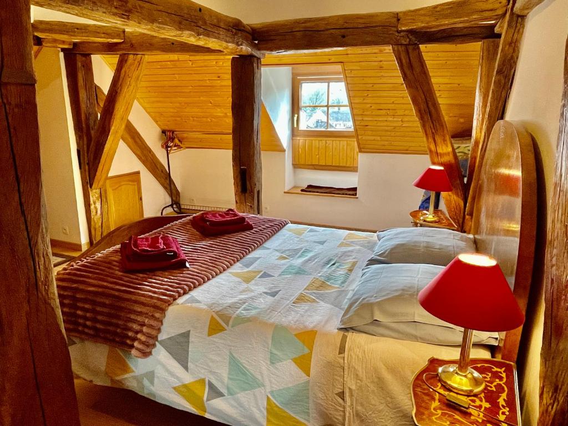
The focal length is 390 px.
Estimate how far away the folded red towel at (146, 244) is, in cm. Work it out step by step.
Edge pixels: (131, 245), (163, 243)
Actual size ≈ 18.6 cm
Apparent size = √((163 − 131)² + (245 − 243)²) = 32 px
Distance from the camera = focal length × actual size ÷ apparent size = 390 × 18.6 ÷ 32 = 226.7 cm
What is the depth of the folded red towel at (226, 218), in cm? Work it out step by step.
Edge pixels: (202, 221), (243, 216)
Actual size ≈ 30.3 cm
Apparent size = √((243 − 202)² + (221 − 216)²) = 41 px
Distance from the camera = focal length × actual size ÷ apparent size = 390 × 30.3 ÷ 41 = 288.2 cm
